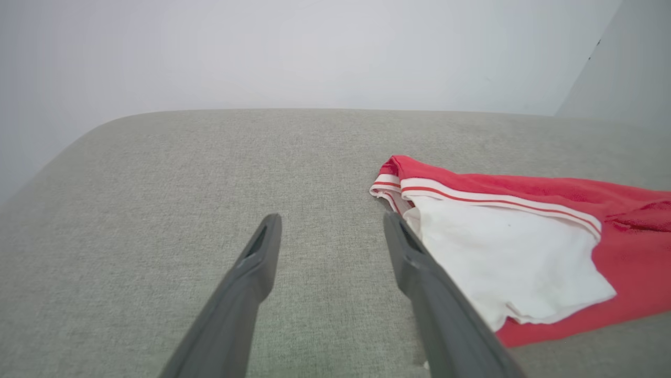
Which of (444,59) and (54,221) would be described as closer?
(54,221)

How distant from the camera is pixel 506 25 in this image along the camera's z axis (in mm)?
538

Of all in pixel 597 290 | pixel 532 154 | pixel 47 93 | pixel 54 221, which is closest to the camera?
pixel 597 290

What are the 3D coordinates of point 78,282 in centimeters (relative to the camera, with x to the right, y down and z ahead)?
(-18.7, 7.6, 18.1)

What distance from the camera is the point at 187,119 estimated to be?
1.248 feet

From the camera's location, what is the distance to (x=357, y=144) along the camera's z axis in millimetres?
325

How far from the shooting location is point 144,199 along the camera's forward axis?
0.806 feet

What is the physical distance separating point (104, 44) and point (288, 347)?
0.60 m

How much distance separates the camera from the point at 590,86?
66.5 cm

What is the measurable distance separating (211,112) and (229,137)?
0.10 meters

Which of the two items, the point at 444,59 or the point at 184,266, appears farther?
the point at 444,59

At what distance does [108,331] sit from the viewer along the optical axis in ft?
0.52

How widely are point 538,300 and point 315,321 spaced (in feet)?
0.47

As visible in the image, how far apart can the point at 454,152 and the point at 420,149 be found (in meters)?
0.04

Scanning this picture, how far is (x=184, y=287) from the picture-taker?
18.0 centimetres

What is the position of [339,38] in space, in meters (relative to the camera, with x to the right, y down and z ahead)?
(0.011, -0.276, 0.509)

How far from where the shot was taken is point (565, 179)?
0.26m

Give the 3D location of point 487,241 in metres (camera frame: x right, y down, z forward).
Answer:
(0.106, 0.043, 0.177)

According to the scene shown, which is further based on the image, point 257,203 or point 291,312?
point 257,203

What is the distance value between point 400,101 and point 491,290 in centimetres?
51.7

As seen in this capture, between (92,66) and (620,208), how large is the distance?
795 millimetres

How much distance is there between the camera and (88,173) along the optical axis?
27.9 cm

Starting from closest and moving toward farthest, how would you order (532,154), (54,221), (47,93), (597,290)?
(597,290), (54,221), (532,154), (47,93)
